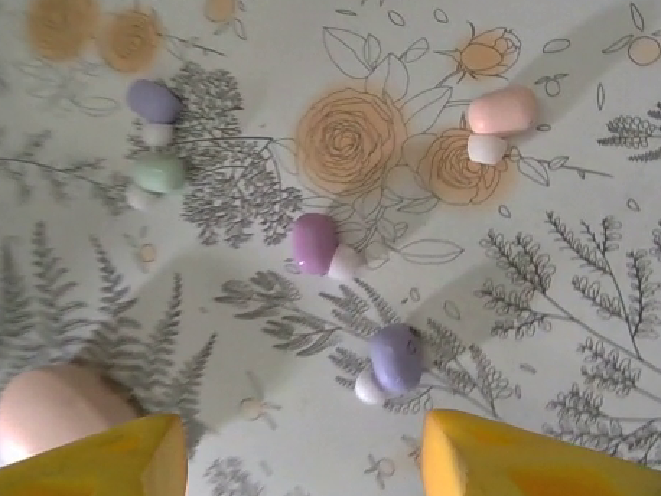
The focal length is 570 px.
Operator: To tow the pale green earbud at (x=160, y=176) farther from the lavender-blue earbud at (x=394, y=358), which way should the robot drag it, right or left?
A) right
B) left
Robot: B) left
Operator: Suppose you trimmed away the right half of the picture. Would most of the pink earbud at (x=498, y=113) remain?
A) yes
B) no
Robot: B) no
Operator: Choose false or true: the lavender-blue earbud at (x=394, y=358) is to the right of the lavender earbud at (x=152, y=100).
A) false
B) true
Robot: B) true
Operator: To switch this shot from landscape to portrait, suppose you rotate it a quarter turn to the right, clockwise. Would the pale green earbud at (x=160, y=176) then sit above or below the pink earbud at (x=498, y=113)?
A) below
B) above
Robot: B) above
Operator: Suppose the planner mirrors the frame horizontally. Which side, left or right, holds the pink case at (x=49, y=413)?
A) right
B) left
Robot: A) right
